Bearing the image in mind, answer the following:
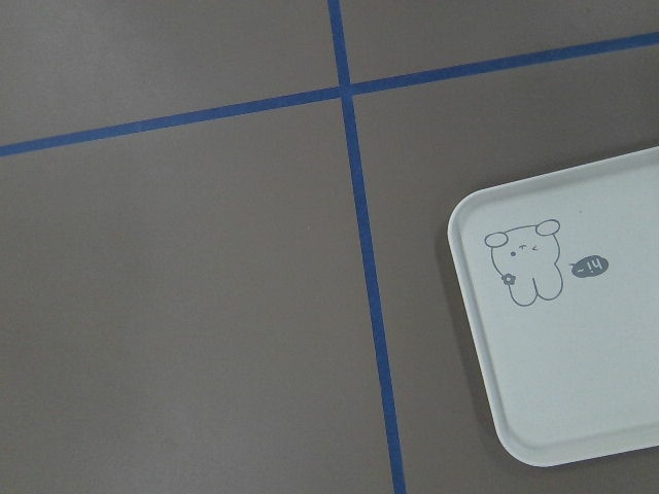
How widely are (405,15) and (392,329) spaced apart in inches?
10.41

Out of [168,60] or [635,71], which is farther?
[168,60]

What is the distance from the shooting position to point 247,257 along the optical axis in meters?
0.41

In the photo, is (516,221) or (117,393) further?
(117,393)

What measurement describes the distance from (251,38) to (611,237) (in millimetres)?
342

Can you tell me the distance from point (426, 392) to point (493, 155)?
0.661 ft

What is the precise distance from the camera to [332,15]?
16.18 inches

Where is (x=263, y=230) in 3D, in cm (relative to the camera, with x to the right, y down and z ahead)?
(-5.8, -1.7, 41.2)

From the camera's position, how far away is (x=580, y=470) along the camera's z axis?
37.7cm

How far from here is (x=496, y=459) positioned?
0.38 m

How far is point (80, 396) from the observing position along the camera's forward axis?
0.42 meters

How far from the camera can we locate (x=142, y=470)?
417 millimetres

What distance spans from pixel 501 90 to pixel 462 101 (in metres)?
0.03

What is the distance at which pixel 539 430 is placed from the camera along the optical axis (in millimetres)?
378

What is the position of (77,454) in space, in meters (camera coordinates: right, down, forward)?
(-0.224, 0.182, 0.424)

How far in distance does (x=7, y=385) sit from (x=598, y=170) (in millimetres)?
542

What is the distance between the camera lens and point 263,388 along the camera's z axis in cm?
40.7

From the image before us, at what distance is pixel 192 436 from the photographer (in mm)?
413

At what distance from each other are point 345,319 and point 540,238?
17.0 cm

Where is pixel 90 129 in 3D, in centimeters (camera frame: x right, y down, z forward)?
(-21.7, -10.9, 43.3)

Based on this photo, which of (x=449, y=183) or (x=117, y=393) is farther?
(x=117, y=393)
